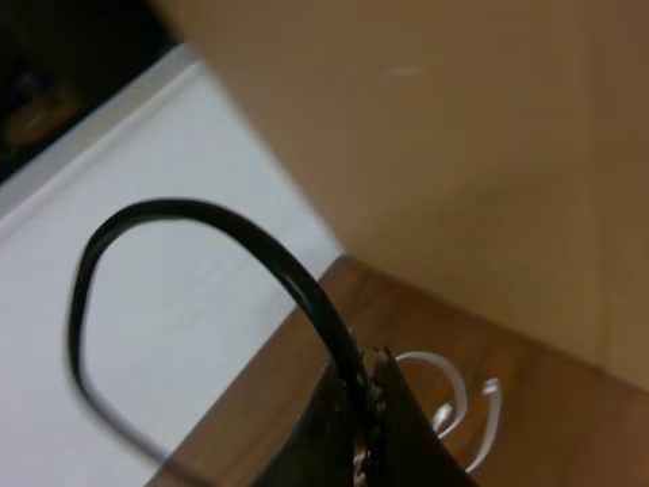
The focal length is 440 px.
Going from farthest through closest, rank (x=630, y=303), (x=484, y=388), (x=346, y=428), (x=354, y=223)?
(x=354, y=223)
(x=484, y=388)
(x=630, y=303)
(x=346, y=428)

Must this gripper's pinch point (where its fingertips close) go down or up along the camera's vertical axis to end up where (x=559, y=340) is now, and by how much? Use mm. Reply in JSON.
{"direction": "down", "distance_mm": 73}

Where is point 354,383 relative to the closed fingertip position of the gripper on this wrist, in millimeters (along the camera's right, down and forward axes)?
(0, -7, -10)

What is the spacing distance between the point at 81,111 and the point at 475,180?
16.39 inches

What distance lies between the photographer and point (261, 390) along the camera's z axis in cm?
64.3

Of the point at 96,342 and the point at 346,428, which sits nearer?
the point at 346,428

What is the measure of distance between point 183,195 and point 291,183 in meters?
0.16

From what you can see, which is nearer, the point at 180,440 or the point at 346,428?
the point at 346,428

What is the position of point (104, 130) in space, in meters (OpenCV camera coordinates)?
(-0.231, -0.119, 0.476)

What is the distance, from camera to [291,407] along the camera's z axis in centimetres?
60.2

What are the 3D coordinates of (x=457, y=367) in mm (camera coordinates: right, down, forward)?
(164, 152, 530)

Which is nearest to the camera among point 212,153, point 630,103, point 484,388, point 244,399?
point 630,103

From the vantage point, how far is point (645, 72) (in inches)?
7.62

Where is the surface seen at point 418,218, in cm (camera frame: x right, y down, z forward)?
(10.1, -2.7, 46.4)

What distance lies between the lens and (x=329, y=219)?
2.148 feet

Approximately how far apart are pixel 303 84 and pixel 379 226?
0.702ft

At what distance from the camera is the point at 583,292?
0.37 meters

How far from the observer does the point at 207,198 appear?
555 mm

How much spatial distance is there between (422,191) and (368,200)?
110 millimetres

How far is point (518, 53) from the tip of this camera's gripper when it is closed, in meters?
0.22

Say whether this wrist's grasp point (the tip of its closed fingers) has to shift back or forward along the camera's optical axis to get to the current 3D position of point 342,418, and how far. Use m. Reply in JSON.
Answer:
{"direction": "back", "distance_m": 0.022}

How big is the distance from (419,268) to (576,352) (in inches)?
8.14

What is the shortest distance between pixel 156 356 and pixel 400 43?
0.48 meters

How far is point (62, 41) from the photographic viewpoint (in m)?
0.47

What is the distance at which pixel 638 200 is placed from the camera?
0.829ft

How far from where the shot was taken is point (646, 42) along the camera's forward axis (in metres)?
0.18

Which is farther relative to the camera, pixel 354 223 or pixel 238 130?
pixel 354 223
